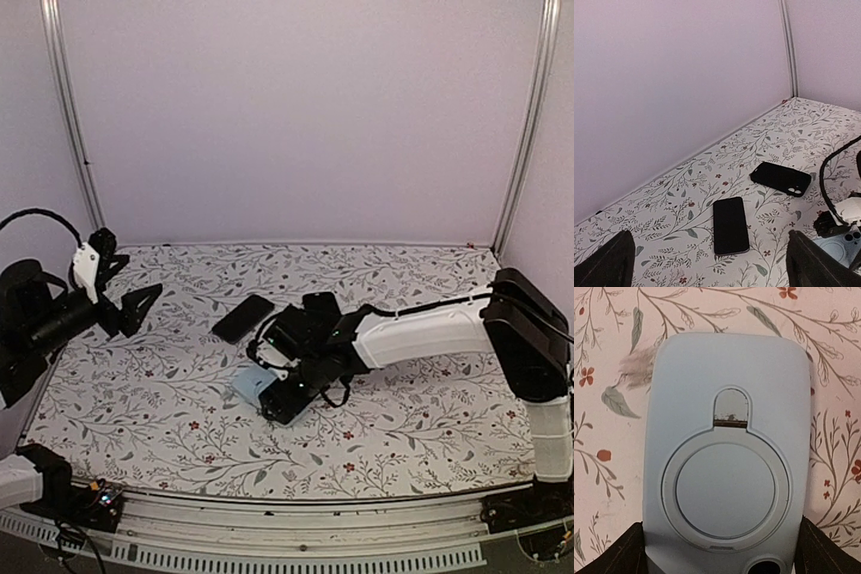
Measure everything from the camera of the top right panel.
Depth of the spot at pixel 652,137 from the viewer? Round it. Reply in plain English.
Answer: 59 cm.
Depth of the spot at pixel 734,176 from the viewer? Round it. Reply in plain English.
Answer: 55 cm.
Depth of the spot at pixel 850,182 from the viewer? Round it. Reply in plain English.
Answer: 43 cm.
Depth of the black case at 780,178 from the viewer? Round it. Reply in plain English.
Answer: 50 cm.
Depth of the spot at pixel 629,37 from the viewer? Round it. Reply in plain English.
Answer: 46 cm.
